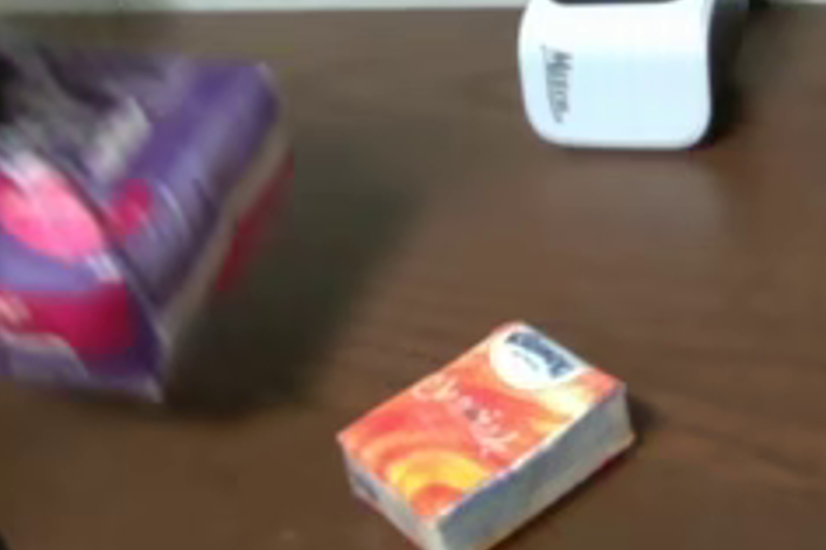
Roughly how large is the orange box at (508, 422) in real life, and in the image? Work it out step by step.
Physical size ≈ 7.3 cm
Edge pixels: (384, 512), (588, 365)
Apparent size = √((588 − 384)² + (512 − 365)²) = 251 px
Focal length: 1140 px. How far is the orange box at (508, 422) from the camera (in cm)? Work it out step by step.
Distance from the camera = focal length × physical size / apparent size = 1140 × 7.3 / 251 = 33.2 cm
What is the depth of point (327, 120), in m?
0.600
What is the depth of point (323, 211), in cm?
51.6
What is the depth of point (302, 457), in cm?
37.4
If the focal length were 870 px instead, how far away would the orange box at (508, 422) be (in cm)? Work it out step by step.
Distance from the camera = focal length × physical size / apparent size = 870 × 7.3 / 251 = 25.3 cm
